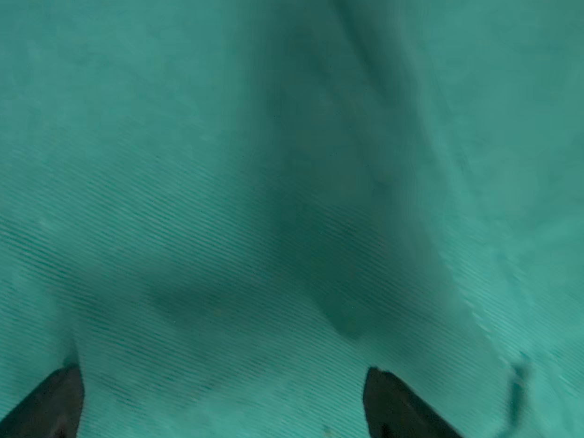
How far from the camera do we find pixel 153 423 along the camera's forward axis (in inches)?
3.98

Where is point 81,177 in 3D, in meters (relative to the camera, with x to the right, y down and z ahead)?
(-0.063, -0.011, 0.083)

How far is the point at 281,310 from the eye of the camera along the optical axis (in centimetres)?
11.2

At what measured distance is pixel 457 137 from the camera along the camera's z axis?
12.6cm

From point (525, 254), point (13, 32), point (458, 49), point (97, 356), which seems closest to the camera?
point (13, 32)

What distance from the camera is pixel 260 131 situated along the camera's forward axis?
101 mm

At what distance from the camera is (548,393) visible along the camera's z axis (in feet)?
0.492

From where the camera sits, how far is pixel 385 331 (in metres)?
0.128

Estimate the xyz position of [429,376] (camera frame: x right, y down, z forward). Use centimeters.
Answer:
(5.1, 5.7, 13.7)

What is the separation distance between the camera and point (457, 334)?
0.454 ft

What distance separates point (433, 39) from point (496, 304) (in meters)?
0.096

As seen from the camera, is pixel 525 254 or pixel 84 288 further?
pixel 525 254

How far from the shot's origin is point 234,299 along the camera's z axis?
105 mm

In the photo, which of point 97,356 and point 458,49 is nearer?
point 97,356

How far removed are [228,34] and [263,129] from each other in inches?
1.13

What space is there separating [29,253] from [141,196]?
0.037 m

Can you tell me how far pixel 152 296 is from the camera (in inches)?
3.75

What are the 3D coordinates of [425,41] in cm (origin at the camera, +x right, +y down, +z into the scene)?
(4.4, -5.7, 11.6)

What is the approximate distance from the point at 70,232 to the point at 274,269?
6.6 cm

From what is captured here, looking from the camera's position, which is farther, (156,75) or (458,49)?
(458,49)

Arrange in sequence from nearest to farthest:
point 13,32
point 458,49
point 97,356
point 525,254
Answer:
1. point 13,32
2. point 97,356
3. point 458,49
4. point 525,254

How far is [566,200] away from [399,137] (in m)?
0.074

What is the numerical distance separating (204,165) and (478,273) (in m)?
0.111
